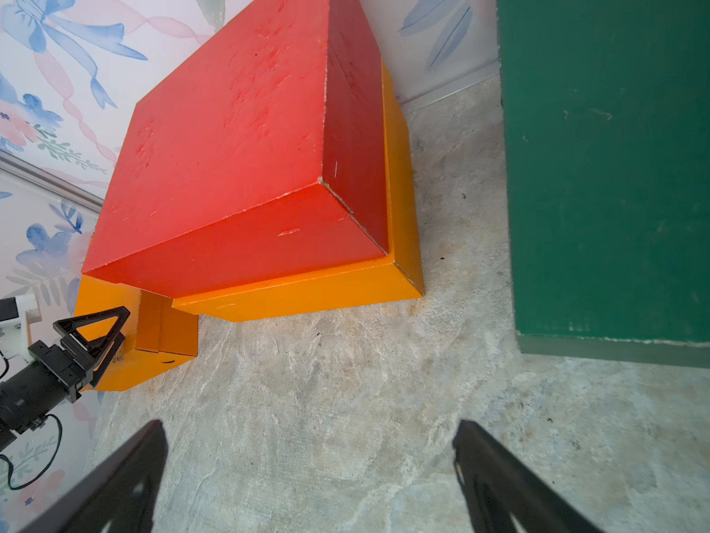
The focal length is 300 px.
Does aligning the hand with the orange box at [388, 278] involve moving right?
yes
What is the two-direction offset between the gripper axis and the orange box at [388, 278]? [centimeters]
right 7 centimeters, down 6 centimeters
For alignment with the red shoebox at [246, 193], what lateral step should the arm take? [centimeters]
left 5 centimeters
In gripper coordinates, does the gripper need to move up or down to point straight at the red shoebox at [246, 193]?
up
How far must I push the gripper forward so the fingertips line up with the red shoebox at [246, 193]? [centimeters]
15 centimeters
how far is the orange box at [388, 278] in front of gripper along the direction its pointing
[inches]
8 inches
